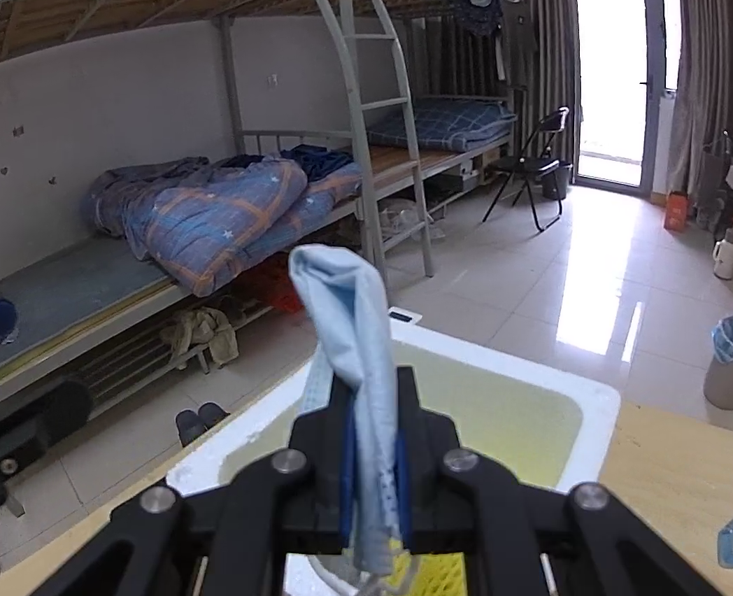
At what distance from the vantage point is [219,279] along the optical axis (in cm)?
134.7

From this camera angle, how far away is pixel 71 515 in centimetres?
102.2

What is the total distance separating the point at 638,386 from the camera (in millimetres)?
1350

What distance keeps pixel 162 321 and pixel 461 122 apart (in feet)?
7.96

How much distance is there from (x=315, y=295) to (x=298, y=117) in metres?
2.93

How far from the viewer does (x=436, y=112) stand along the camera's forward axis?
3096mm

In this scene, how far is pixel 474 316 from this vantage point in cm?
185.5

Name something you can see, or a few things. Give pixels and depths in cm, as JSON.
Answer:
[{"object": "crumpled pale-blue face mask", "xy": [354, 351], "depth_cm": 10.6}, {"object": "white foam box", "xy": [596, 400], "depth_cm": 20.4}]

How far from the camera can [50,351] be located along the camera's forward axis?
1.05 m

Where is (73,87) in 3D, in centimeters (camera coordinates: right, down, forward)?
(-144.6, -99.2, 154.3)

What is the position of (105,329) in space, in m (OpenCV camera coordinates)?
(-0.828, 0.114, 1.185)

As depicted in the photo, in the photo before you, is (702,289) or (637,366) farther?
(702,289)

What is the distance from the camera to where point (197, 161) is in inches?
80.12

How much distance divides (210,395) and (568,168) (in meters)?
2.95

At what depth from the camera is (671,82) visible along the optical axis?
2393mm

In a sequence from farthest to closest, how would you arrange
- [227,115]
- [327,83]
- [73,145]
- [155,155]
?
[327,83], [227,115], [155,155], [73,145]

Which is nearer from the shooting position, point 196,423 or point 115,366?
point 196,423

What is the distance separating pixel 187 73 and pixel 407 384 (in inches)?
98.44
